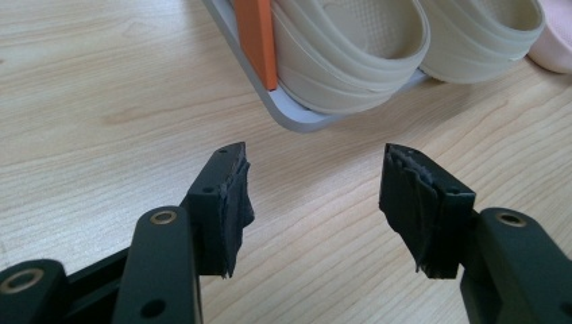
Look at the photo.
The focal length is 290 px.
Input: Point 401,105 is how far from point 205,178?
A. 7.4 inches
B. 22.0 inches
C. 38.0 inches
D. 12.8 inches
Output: A
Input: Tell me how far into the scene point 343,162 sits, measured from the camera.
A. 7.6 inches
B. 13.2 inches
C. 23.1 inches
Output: A
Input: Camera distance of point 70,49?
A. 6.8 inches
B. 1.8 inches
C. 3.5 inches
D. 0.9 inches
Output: A
